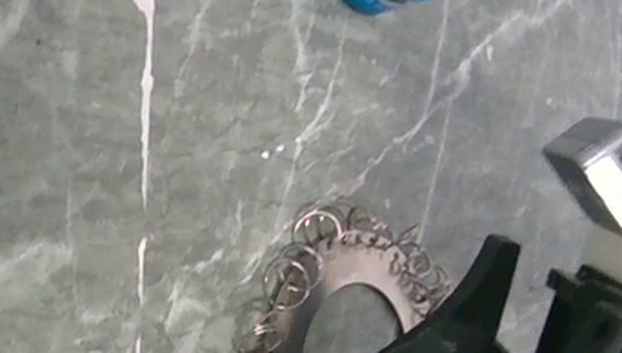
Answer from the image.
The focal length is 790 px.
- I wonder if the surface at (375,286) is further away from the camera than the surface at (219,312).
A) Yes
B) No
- A
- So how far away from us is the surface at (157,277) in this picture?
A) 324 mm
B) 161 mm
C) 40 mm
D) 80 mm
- A
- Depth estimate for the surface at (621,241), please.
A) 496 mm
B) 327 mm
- B
